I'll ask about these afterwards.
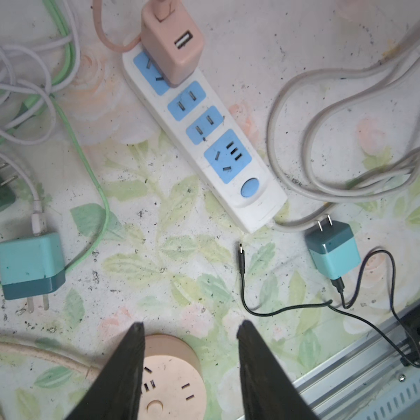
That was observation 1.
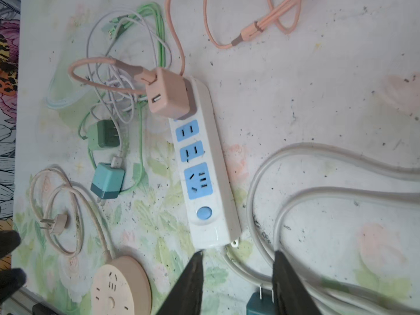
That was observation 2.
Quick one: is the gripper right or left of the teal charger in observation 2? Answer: right
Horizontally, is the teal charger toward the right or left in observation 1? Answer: right
